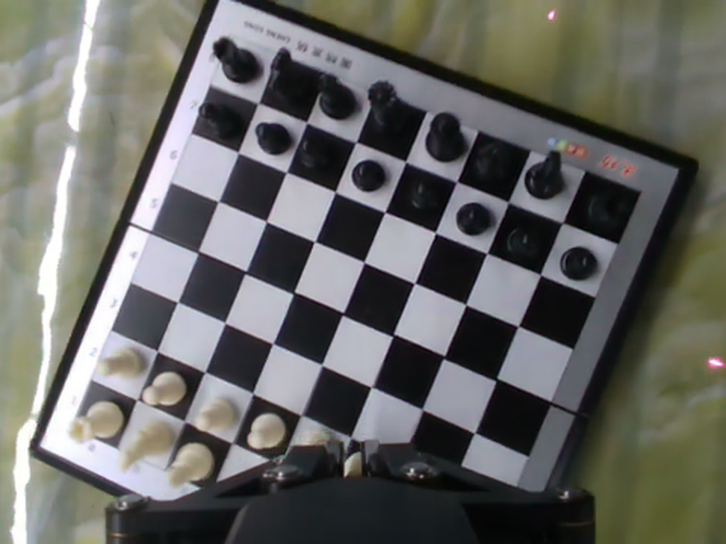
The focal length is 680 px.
How far does pixel (3, 393) sit from pixel (232, 392)? Answer in cm.
11.4
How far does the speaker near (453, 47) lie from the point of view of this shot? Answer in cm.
Not in the image
Can you see a chessboard? Yes or no?
Yes
